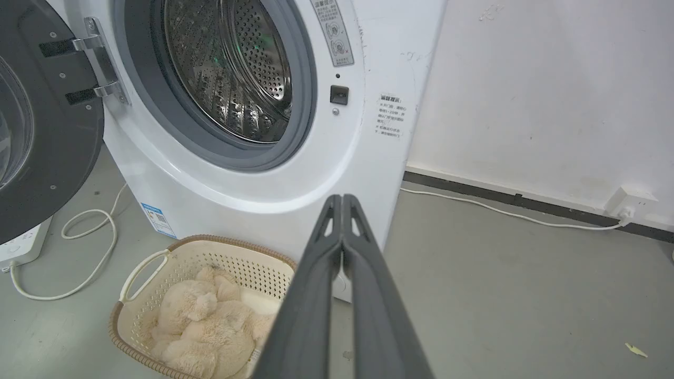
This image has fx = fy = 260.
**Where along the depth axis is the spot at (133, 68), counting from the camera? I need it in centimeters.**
41.2 cm

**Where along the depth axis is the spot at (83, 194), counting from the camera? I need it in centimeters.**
86.4 cm

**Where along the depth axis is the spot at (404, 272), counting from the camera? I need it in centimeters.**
67.7 cm

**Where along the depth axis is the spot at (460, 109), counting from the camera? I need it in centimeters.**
76.3 cm

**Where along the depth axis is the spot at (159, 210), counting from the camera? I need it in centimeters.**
62.7 cm

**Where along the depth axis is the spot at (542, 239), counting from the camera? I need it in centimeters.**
76.4 cm

